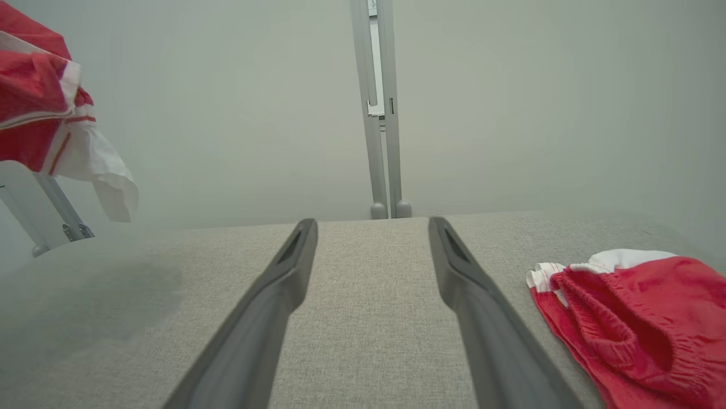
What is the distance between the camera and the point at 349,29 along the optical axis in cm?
57.2

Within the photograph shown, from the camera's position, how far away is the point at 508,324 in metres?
0.07

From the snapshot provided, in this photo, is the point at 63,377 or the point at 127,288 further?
the point at 127,288

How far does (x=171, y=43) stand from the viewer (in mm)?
613

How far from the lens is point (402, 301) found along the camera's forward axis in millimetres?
277

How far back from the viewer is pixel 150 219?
0.85 metres

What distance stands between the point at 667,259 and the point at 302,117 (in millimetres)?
649

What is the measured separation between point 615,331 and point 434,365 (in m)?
0.13

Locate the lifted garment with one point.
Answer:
[34, 96]

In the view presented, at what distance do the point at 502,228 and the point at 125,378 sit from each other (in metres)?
0.45

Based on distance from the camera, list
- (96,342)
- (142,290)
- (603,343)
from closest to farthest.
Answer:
1. (603,343)
2. (96,342)
3. (142,290)

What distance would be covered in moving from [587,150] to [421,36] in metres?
0.45

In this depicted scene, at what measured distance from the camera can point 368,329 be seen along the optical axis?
0.25 metres

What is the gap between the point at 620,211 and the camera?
16.14 inches

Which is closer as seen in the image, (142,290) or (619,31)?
(142,290)

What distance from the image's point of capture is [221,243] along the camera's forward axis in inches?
16.81

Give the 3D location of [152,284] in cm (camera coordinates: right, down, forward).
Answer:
(-26.4, 10.4, 34.6)

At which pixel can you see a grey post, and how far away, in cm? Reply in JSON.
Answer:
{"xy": [389, 140], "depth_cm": 67.4}

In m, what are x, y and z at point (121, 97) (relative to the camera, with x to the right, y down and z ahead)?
(-0.601, -0.263, 0.678)
